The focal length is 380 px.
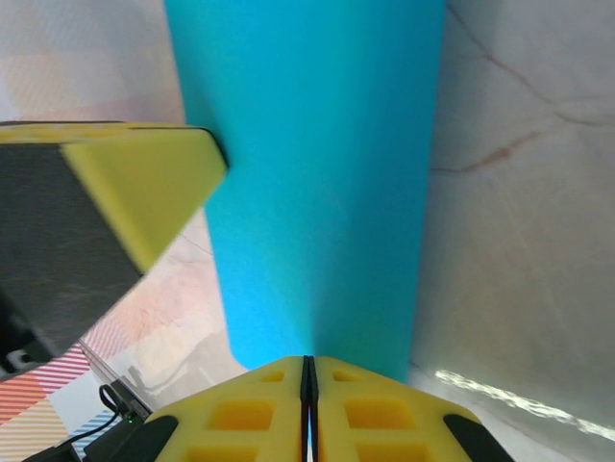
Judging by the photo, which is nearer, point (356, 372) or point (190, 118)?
point (356, 372)

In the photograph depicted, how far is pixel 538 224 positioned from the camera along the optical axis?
6.2 centimetres

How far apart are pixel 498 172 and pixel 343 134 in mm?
32

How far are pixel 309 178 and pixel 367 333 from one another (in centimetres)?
4.4

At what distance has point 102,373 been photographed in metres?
0.59

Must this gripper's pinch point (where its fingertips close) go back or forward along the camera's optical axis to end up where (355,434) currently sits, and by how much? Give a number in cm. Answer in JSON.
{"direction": "back", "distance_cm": 3.5}

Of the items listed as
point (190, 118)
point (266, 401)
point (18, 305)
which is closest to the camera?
point (266, 401)

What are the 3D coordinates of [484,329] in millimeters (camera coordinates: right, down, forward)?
(37, 20, 77)

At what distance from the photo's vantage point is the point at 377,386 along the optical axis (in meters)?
0.07

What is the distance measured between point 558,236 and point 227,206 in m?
0.09

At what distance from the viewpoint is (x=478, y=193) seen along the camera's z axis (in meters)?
0.07

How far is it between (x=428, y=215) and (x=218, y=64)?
67 millimetres

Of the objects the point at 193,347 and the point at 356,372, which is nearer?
the point at 356,372

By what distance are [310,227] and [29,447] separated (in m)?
0.78

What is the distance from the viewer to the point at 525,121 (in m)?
0.06

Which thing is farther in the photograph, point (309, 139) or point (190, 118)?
point (190, 118)

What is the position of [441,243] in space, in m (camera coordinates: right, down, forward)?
(0.028, 0.002, 0.076)

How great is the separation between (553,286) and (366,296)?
0.138ft

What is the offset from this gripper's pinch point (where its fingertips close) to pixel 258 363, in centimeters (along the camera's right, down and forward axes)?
(-2.0, 1.9, 6.4)

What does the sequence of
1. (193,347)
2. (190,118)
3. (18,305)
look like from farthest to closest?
(193,347) > (190,118) > (18,305)

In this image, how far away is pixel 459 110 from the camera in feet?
0.21

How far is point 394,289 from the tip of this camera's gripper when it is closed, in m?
0.03

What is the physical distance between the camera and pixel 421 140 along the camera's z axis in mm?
69

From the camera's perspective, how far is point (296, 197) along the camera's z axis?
0.10 m

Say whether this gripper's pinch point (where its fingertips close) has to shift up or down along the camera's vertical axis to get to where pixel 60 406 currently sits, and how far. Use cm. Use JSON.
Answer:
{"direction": "down", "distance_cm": 26.7}

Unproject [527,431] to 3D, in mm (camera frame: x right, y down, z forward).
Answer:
(48, 42, 80)

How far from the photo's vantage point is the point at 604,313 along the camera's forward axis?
0.197ft
